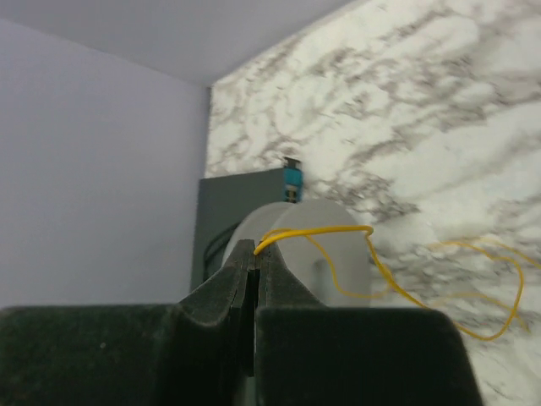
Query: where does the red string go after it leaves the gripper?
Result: the string is yellow, not red
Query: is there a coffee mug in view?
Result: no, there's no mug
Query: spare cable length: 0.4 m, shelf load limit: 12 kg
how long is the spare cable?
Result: the spare cable is 0.4 m long.
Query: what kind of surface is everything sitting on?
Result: a white and grey marble-look surface
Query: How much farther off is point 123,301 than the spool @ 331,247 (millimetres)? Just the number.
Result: 336
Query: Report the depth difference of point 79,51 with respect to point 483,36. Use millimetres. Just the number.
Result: 323
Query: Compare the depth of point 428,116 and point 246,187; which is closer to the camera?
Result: point 428,116
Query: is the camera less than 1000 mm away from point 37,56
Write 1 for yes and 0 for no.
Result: 1
